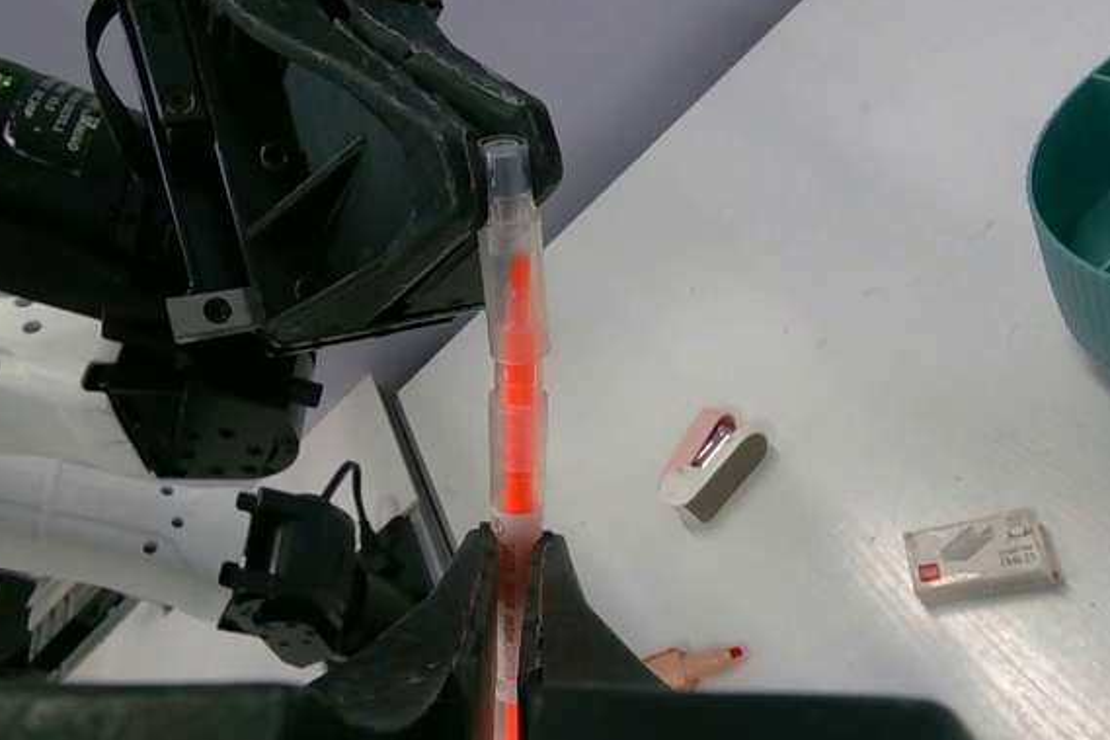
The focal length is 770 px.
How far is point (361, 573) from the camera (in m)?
0.487
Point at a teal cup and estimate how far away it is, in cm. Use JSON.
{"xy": [1091, 166], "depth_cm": 33.1}
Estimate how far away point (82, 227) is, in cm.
21.9
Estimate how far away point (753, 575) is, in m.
0.405
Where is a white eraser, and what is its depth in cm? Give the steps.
Pixel: (991, 555)
Opposite edges: (973, 521), (989, 593)
Size in the image = sqrt((989 - 973)^2 + (593 - 521)^2) = 74 px
Actual size ≈ 3.2 cm
Depth = focal length * actual size / size in the image = 770 * 3.2 / 74 = 33.3 cm
